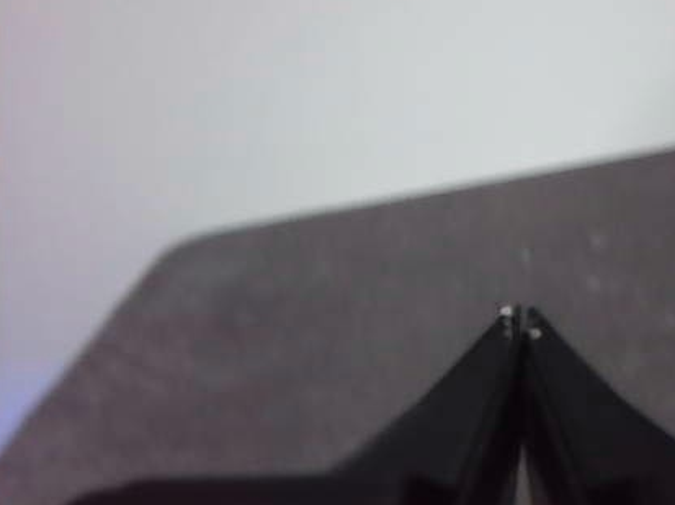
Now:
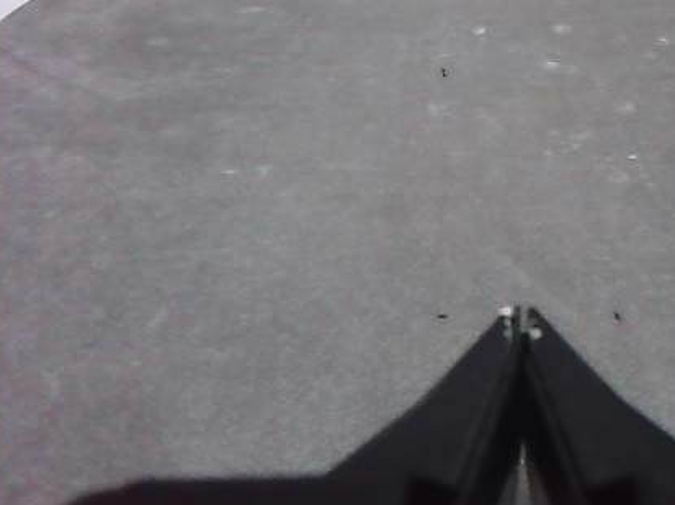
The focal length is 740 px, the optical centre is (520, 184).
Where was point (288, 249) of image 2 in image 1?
out of view
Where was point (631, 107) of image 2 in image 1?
[673, 323]
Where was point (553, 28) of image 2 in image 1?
[590, 242]
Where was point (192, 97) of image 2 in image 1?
[280, 373]
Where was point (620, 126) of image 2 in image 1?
[666, 347]
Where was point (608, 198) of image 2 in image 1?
hidden
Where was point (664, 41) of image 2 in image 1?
out of view
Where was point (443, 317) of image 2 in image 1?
out of view
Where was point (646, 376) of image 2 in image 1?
out of view
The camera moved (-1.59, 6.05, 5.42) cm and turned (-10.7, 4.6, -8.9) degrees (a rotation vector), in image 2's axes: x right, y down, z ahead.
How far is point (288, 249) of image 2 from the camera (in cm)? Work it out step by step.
Same point in image 1: out of view, so can't triangulate
Depth ≈ 34.4 cm
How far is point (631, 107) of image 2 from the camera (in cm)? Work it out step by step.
Same point in image 1: (673, 323)
Lens distortion: small
Without the rotation = (673, 323) rotated by (10.7, -4.6, 8.9) degrees = (598, 200)
Parallax in y = 200 − 107 = 93 px
Pixels from centre = 200 − 184 = 16 px
Depth = (focal length × move down − pixels from centre × move ahead) ÷ parallax = (740 × 6.05 − 16 × 5.42) ÷ 93 = (4477 − 86.72) ÷ 93 = 4390.28 ÷ 93 = 47.2 cm
